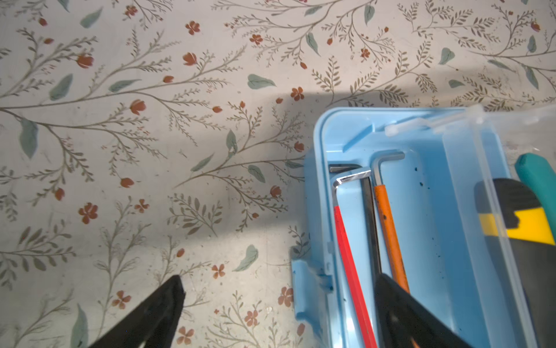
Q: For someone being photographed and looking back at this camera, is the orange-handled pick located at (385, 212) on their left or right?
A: left
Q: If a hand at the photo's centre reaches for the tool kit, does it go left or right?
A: right
